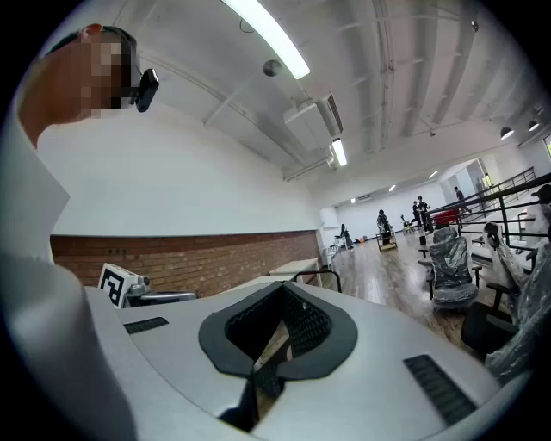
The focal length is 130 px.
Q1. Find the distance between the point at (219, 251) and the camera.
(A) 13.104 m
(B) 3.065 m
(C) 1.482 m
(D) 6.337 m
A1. (C) 1.482 m

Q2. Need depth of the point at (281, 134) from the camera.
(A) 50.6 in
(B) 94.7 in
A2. (B) 94.7 in

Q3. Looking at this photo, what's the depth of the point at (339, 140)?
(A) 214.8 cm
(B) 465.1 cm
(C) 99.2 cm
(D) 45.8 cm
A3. (A) 214.8 cm

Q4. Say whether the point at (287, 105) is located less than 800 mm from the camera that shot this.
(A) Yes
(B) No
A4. (B) No

